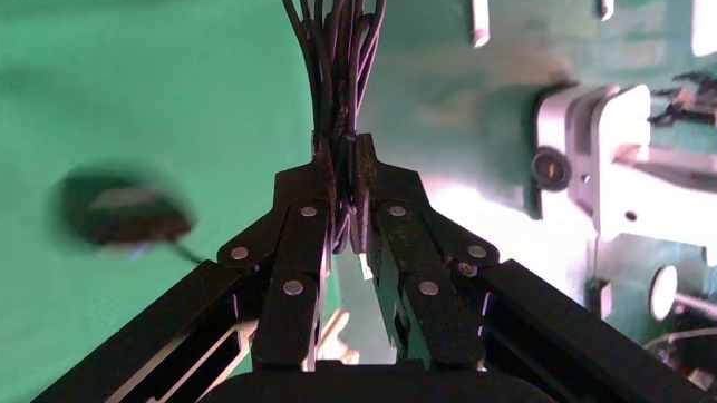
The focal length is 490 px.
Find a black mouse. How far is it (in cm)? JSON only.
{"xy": [123, 208], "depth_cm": 38.9}
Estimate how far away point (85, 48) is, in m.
0.362
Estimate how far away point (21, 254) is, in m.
0.353
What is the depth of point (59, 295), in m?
0.370
